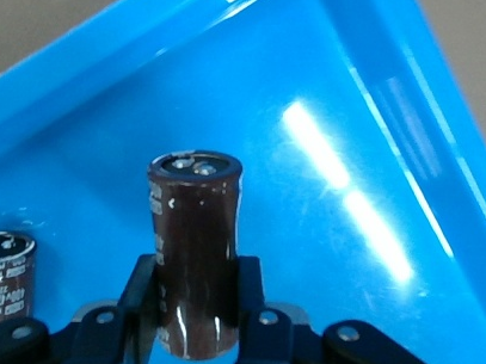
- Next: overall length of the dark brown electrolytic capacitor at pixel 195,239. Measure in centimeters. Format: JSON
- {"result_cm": 6.6}
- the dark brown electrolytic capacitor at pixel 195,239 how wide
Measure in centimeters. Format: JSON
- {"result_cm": 2.5}
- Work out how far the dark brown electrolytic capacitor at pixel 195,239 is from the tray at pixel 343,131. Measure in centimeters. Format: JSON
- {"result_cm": 9.5}
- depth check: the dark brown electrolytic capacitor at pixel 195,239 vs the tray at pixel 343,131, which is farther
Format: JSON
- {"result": "tray"}
